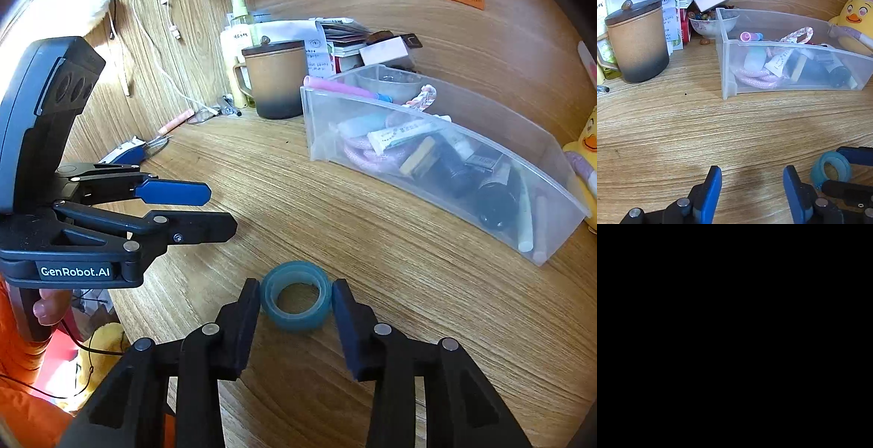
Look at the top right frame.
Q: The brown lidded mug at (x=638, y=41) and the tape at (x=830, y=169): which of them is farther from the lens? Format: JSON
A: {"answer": "brown lidded mug"}
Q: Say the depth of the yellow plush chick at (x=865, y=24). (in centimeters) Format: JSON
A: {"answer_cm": 28}
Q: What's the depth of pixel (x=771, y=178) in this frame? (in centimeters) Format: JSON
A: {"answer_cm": 14}
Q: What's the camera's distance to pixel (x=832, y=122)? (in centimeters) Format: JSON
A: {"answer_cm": 19}
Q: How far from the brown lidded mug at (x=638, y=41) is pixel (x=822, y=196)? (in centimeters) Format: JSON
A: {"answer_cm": 28}
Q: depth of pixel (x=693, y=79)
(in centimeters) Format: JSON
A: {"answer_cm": 24}
